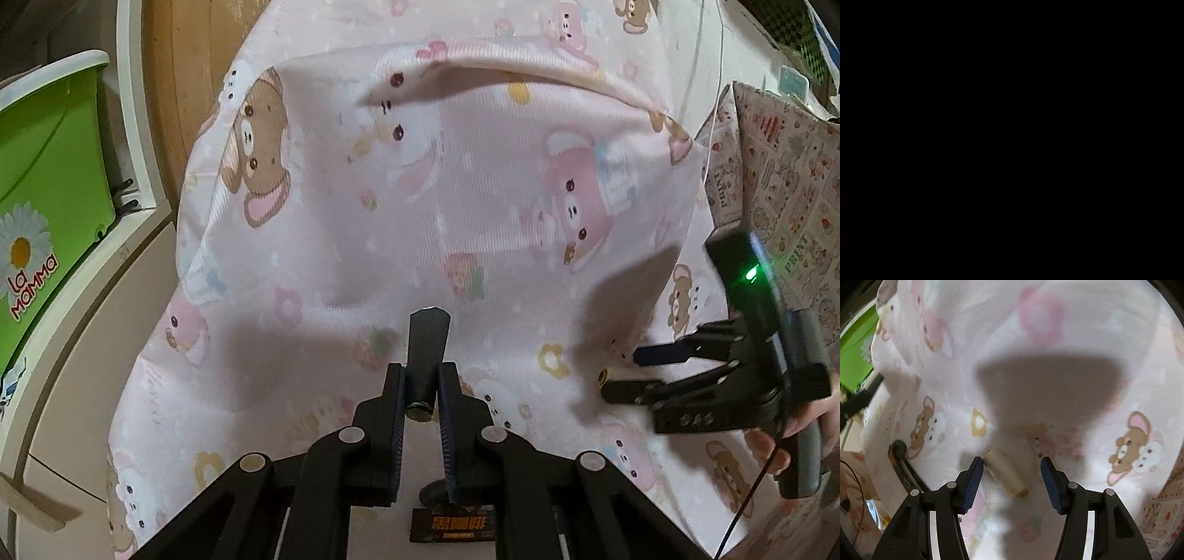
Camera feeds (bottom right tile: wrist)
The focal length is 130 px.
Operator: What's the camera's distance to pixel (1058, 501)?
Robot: It's about 64 mm away.
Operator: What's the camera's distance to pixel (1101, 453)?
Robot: It's about 112 mm away.
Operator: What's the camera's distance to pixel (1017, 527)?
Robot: It's about 103 mm away.
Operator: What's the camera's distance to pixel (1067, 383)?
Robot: It's about 62 mm away.
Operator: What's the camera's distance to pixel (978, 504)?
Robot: It's about 115 mm away.
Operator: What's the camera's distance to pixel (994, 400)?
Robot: It's about 105 mm away.
